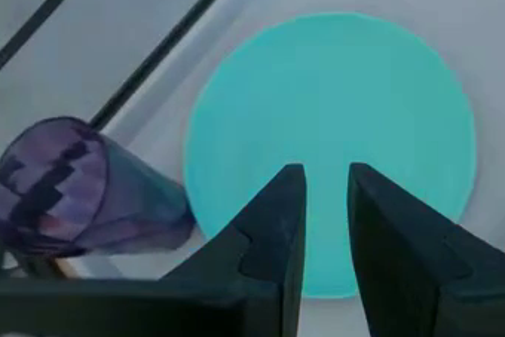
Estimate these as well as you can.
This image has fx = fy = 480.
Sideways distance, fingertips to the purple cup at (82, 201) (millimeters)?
left by 146
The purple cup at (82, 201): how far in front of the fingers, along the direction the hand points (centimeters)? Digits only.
20
